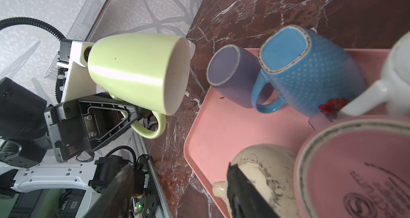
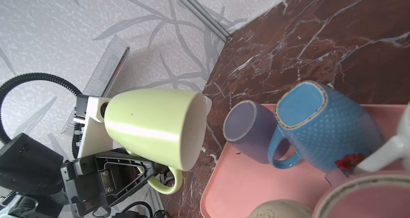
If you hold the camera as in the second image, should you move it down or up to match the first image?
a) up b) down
b)
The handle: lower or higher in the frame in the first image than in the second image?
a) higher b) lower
a)
